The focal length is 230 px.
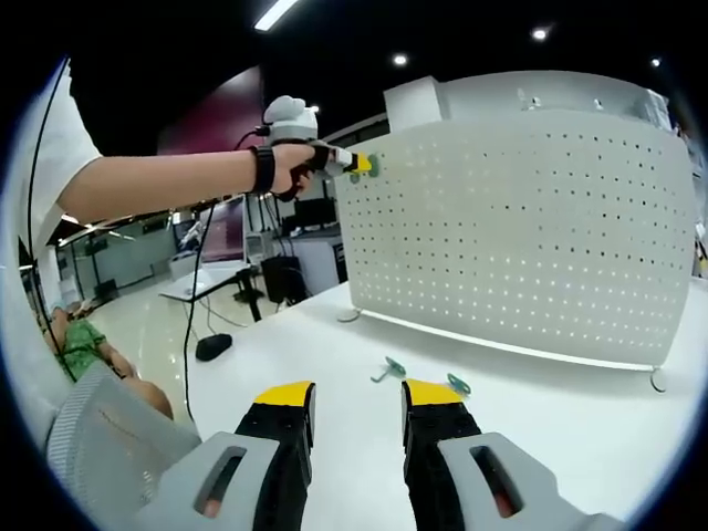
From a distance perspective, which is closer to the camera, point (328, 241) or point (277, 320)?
point (277, 320)

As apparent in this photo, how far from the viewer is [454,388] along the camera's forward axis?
27.6 cm

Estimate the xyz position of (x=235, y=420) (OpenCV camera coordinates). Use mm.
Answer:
(-174, 210, 250)

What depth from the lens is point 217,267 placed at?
77.9cm

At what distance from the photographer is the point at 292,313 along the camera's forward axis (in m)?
0.597

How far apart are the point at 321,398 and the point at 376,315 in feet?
0.864

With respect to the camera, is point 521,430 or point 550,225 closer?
point 521,430

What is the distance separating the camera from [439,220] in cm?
35.3

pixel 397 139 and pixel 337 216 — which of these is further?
pixel 337 216

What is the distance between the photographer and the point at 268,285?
2771 millimetres

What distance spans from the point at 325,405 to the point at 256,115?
2.273m

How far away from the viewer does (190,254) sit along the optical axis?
10.651ft

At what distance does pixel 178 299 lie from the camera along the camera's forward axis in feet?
1.753

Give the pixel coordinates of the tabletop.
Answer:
[553,420]

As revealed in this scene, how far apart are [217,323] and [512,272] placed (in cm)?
282.8

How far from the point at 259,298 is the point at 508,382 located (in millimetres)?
3246

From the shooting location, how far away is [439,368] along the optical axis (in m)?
0.324

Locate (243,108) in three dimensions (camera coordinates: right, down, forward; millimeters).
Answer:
(-1030, -1489, 1543)
